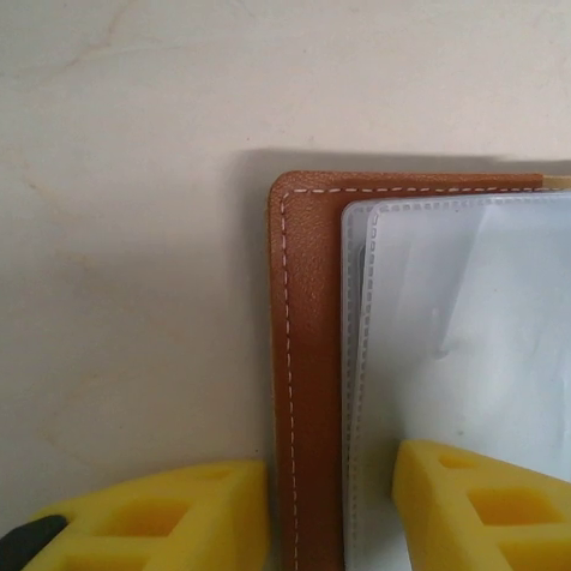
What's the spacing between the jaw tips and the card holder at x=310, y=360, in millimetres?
24
